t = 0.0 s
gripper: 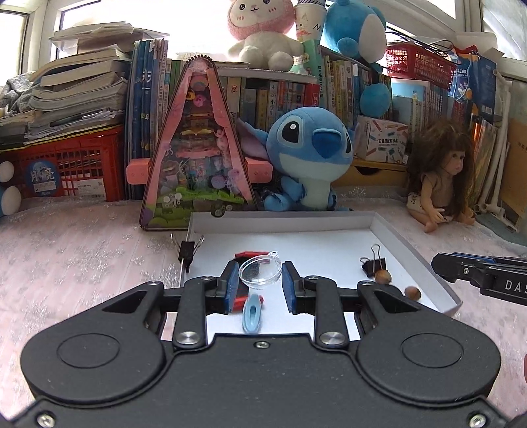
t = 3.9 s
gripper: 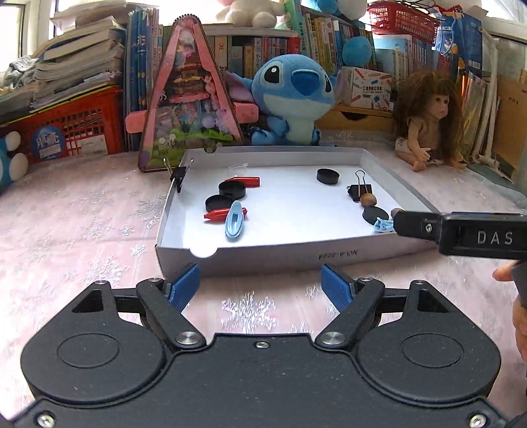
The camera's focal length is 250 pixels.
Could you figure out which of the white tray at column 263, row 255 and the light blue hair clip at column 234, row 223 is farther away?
The light blue hair clip

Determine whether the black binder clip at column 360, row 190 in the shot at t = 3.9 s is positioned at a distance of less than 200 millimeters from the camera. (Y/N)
N

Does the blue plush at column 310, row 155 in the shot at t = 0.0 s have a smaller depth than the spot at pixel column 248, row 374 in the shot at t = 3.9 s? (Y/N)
N

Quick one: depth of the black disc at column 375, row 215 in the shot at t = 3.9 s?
274 millimeters

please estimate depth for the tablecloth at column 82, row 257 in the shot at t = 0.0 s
256 millimeters

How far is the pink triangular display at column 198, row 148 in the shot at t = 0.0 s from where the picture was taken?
329 millimeters

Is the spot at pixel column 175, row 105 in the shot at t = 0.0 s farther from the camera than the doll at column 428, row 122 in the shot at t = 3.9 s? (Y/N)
N

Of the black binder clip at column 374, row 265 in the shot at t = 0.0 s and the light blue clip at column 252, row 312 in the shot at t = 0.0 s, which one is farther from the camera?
The black binder clip

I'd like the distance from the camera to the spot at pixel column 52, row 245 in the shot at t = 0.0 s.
260 millimeters

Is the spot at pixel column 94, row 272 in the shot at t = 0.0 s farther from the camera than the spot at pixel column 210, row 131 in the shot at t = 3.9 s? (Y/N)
N

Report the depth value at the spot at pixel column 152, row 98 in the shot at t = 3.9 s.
316 millimeters

